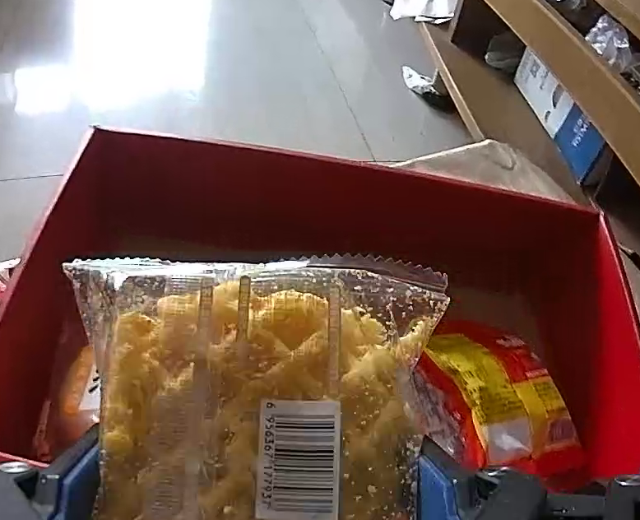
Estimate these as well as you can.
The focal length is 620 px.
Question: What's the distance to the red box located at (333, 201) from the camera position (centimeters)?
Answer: 30.6 centimeters

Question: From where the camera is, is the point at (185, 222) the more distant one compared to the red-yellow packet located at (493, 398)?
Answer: Yes

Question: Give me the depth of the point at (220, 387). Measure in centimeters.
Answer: 11.9 centimeters

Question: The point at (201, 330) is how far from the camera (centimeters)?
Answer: 12.4 centimeters

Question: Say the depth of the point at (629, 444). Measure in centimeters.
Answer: 23.5 centimeters

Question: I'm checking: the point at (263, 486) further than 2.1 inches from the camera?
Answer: Yes

